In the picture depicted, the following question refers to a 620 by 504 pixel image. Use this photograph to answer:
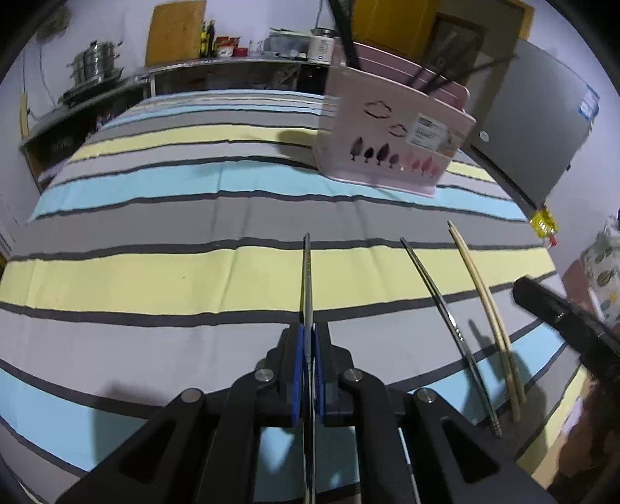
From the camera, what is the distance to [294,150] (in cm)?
23.5

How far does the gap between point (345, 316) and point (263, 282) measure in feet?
0.169

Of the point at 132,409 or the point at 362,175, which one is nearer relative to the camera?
the point at 132,409

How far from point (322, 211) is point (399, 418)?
0.505ft

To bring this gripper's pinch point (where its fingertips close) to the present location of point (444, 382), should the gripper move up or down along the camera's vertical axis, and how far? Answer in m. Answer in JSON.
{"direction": "down", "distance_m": 0.037}

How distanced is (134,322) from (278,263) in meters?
0.096

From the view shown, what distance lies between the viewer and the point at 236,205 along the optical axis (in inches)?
6.70

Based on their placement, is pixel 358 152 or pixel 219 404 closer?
pixel 219 404

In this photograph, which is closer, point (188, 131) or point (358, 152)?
point (358, 152)

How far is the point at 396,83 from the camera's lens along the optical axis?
0.138 meters

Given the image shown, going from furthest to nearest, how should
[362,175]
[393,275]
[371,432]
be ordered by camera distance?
[362,175], [393,275], [371,432]

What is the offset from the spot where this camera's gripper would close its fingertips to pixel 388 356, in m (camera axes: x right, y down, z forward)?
(0.047, 0.017, -0.006)

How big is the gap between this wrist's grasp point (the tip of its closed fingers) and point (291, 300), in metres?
0.018

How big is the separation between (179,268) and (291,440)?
0.114m

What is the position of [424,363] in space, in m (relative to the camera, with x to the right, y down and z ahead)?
(0.072, 0.059, 0.125)

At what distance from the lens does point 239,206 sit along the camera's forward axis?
0.170 m

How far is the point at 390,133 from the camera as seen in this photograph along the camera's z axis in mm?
180

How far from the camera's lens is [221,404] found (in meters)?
0.066

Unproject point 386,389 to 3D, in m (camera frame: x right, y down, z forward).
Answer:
(0.027, 0.041, 0.070)

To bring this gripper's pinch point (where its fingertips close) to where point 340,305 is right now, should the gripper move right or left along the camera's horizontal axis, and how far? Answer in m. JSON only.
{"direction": "right", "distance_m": 0.020}

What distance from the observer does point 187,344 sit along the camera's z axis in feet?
0.353

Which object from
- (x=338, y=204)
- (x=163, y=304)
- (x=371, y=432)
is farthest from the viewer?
(x=338, y=204)

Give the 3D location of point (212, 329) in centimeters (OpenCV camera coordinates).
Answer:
(-4.9, 3.3, 11.5)

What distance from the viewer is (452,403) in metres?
0.110

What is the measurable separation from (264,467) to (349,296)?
0.108 metres

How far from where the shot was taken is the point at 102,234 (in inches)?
5.20
